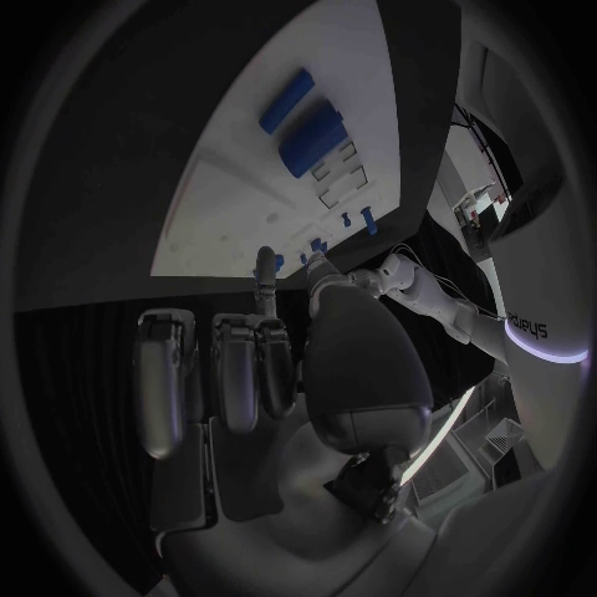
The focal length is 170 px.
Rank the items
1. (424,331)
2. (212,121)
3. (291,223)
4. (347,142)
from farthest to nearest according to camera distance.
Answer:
(424,331) > (291,223) > (347,142) > (212,121)

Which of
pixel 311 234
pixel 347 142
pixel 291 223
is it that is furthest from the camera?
pixel 311 234

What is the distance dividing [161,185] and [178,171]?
2.4 centimetres

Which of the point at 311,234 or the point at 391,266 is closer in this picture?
the point at 311,234

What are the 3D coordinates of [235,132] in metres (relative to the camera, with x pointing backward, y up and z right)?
(-0.112, 0.113, -0.050)

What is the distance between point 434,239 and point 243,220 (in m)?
1.590

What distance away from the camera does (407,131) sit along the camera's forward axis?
0.496 feet

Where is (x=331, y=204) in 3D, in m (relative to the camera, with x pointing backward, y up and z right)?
(-0.230, 0.110, 0.055)

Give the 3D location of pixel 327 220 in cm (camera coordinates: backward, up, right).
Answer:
(-30.6, 11.8, 6.5)

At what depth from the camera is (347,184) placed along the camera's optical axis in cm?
20.0

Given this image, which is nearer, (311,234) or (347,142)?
(347,142)

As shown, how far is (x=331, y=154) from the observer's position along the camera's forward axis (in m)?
0.157

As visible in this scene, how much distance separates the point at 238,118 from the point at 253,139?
0.080ft

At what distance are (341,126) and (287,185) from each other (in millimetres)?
101

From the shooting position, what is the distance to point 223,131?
0.107 metres

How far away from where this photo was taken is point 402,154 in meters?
0.190

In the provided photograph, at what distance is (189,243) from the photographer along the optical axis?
0.190 m

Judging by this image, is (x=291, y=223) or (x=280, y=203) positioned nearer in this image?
(x=280, y=203)

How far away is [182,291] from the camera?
0.336m

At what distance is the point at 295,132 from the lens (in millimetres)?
121

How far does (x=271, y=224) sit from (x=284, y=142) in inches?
4.58

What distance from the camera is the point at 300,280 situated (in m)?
0.620

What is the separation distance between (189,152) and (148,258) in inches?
6.52
